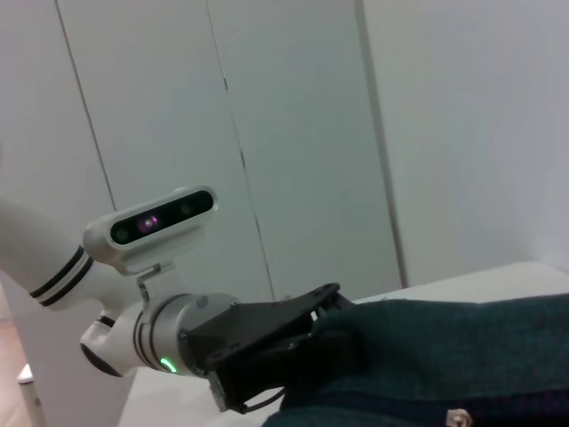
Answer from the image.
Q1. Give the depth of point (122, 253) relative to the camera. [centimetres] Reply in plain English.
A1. The range from the camera to point (122, 253) is 36.7cm.

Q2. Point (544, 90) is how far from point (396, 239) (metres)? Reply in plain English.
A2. Point (544, 90) lies at a distance from point (396, 239) of about 0.681m.

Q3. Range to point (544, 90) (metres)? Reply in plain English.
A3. In camera coordinates, point (544, 90) has a depth of 0.638m.

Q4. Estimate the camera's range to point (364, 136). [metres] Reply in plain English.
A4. In this image, the depth of point (364, 136) is roughly 1.231m.

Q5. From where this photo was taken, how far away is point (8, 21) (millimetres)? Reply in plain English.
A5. In camera coordinates, point (8, 21) has a depth of 1145mm.

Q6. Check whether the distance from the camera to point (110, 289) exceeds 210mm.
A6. Yes

